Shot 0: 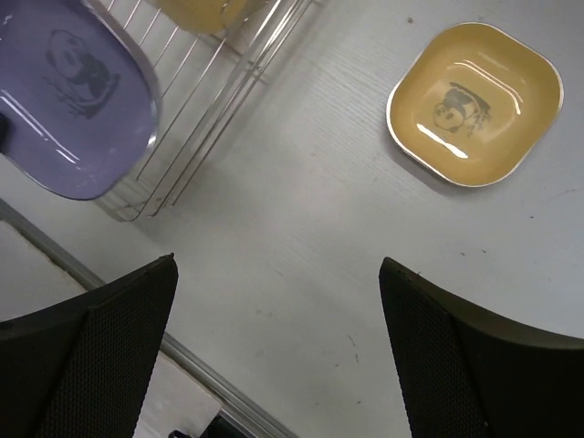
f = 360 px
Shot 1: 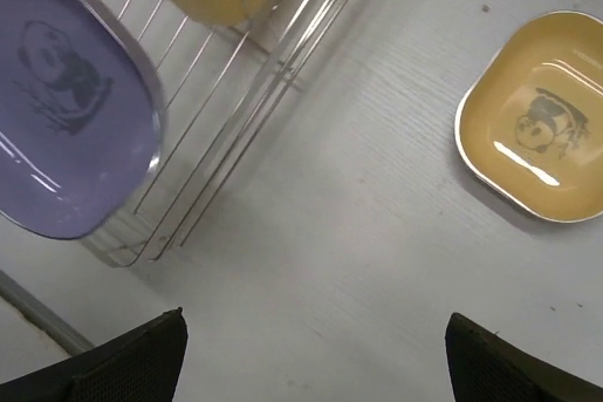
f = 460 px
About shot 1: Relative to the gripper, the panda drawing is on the right.
